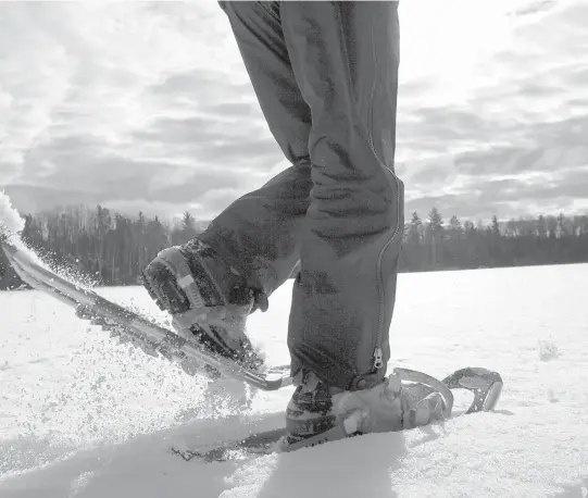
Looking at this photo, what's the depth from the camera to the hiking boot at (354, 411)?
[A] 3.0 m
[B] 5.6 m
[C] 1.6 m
C
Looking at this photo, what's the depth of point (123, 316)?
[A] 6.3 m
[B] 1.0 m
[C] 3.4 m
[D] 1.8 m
D
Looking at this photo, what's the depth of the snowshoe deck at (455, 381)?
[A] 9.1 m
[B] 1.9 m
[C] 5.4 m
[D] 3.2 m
B
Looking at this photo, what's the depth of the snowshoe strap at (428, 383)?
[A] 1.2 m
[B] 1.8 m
B
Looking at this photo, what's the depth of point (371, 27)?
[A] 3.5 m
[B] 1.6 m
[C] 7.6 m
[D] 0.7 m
B
